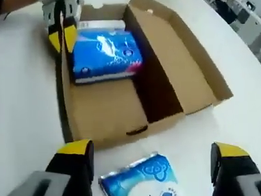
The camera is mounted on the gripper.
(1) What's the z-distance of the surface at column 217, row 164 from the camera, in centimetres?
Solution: 8.1 cm.
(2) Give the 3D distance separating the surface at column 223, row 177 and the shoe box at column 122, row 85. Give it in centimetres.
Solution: 25.2 cm.
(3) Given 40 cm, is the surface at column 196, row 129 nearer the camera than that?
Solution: Yes.
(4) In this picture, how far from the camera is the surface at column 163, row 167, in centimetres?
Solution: 18.0 cm.
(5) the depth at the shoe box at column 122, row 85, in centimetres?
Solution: 29.4 cm.
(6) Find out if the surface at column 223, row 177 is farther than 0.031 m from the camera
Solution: Yes.
